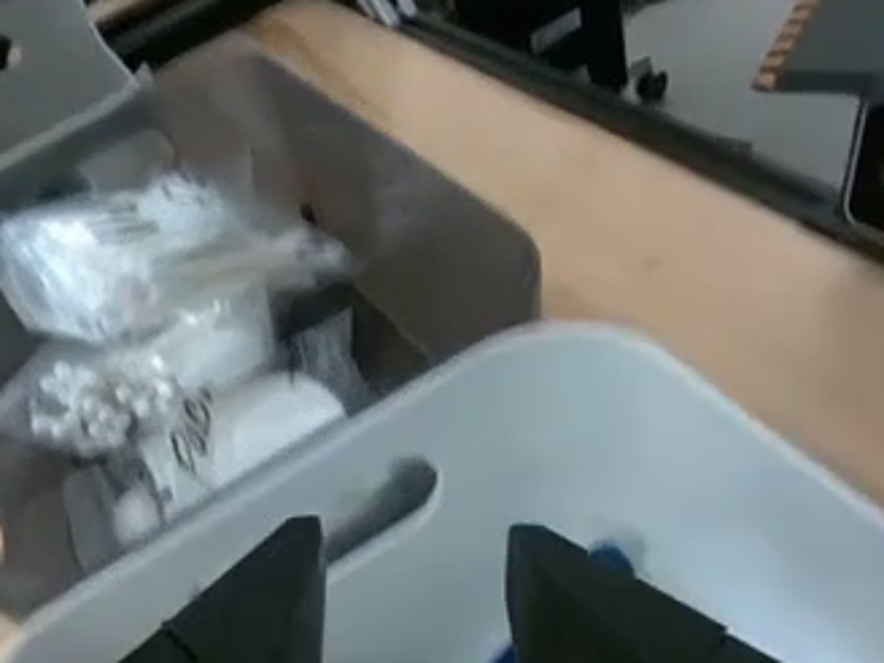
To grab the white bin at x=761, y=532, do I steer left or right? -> Right
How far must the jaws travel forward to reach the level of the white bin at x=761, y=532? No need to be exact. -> Roughly 2 centimeters
